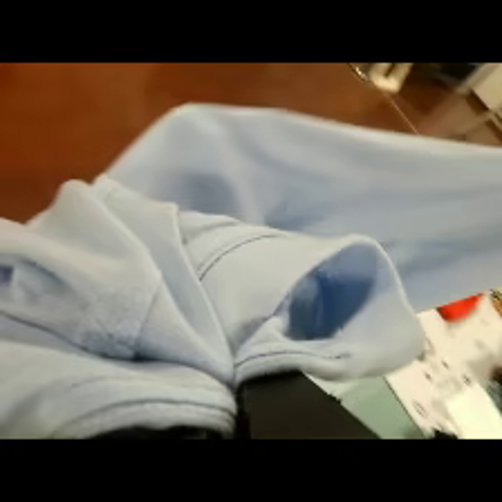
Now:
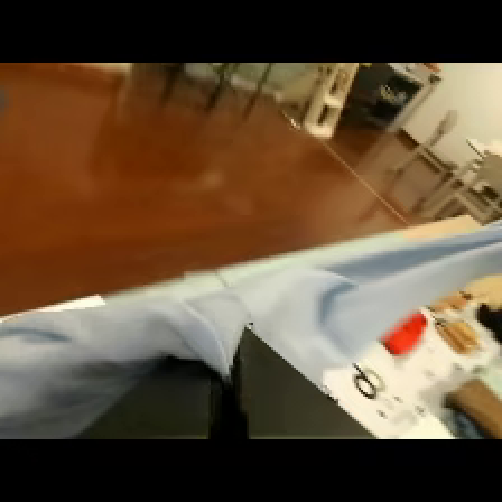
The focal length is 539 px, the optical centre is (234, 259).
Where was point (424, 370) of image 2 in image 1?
[475, 340]
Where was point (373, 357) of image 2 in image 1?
[426, 321]
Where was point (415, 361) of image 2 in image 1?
[467, 330]
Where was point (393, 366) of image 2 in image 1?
[445, 332]
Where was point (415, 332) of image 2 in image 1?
[471, 303]
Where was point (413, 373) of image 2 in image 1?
[463, 341]
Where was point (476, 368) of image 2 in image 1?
out of view
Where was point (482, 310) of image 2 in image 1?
out of view
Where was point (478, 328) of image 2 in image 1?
out of view
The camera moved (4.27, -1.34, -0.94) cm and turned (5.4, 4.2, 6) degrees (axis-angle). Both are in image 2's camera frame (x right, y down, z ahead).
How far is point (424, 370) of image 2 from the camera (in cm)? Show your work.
In image 1: (475, 340)
Lens distortion: small
Corrected for the turn = (475, 340) rotated by (-5.4, -4.2, -6) degrees = (442, 366)
Disparity in x = 442 - 424 = 18 px
Pixels from centre = 442 - 234 = 208 px
Depth = (focal length · move right - pixels from centre · move ahead) / disparity = (539 · 4.27 - 208 · (-0.94)) / 18 = (2301.53 - (-195.52)) / 18 = 2497.05 / 18 = 138.7 cm
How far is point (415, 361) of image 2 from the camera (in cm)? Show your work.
In image 1: (467, 330)
Lens distortion: small
Corrected for the turn = (467, 330) rotated by (-5.4, -4.2, -6) degrees = (433, 357)
Disparity in x = 433 - 415 = 18 px
Pixels from centre = 433 - 234 = 199 px
Depth = (focal length · move right - pixels from centre · move ahead) / disparity = (539 · 4.27 - 199 · (-0.94)) / 18 = (2301.53 - (-187.06)) / 18 = 2488.59 / 18 = 138.3 cm
